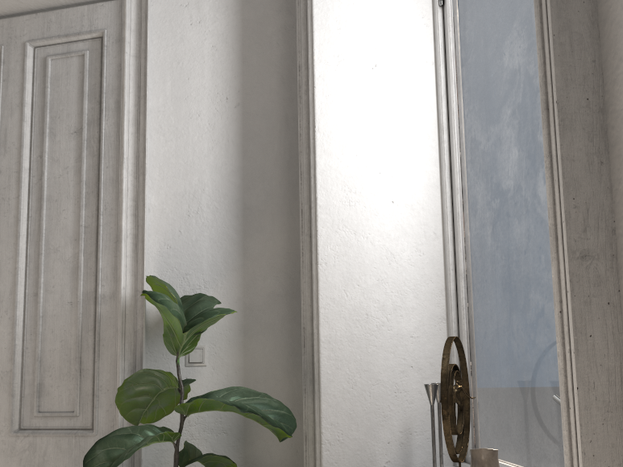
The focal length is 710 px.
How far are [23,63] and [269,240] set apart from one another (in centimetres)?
129

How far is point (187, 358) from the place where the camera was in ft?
8.93

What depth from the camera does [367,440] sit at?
2393 millimetres

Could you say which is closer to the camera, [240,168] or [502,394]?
[502,394]

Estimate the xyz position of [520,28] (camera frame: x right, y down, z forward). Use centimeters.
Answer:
(59, -58, 204)

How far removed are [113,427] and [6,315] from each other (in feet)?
2.15

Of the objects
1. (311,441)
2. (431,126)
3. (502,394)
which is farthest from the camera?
(431,126)

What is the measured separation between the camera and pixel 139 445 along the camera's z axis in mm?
2111

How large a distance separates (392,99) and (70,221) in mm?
1361

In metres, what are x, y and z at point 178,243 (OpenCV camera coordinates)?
(-0.52, 0.04, 2.81)

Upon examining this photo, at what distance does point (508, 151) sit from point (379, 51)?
0.78m

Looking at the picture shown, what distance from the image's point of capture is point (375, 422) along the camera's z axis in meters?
2.41

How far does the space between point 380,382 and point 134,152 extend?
51.8 inches

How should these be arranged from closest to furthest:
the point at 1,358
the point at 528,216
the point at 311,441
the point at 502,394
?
the point at 528,216 < the point at 502,394 < the point at 311,441 < the point at 1,358

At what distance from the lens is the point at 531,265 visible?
76.3 inches

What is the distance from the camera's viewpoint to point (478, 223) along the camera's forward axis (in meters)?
2.35

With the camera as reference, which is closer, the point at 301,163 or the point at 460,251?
the point at 460,251

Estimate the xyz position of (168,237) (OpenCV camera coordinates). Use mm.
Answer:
(-559, 15, 2808)

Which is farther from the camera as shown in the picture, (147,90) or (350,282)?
(147,90)

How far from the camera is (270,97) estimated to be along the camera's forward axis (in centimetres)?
297

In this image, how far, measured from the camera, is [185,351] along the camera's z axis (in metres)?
2.38

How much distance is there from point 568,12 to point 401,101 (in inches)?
80.0

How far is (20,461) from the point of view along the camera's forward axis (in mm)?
2745
